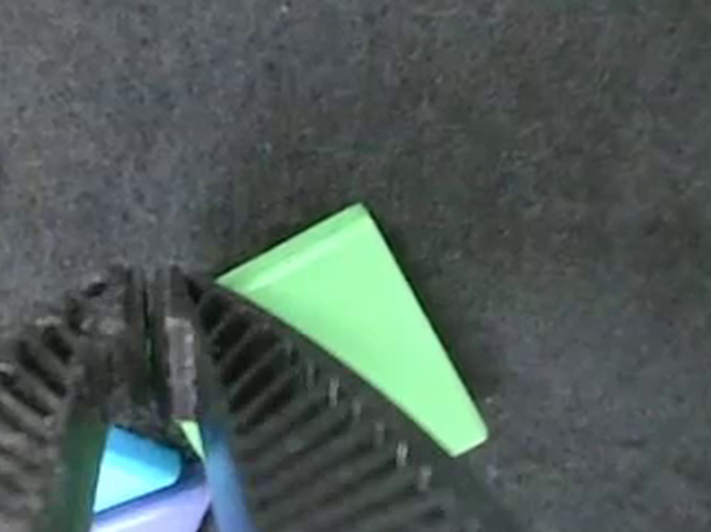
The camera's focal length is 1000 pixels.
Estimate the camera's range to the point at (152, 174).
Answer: 129 mm
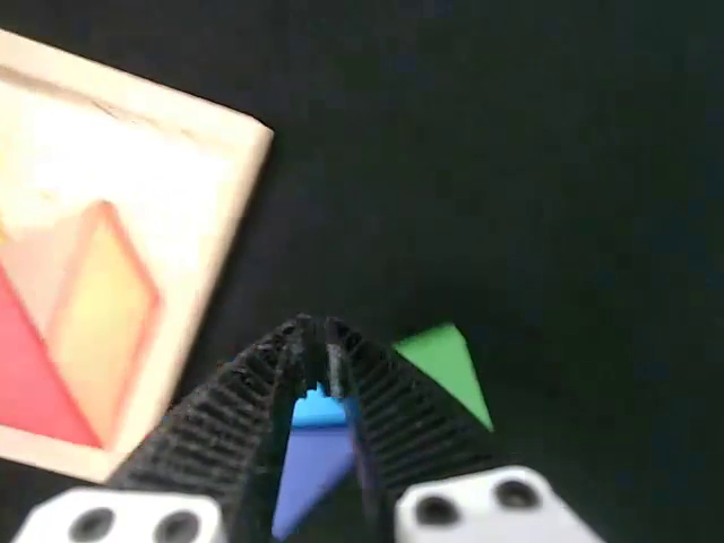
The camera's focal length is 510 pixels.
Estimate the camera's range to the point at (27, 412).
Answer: 154 mm
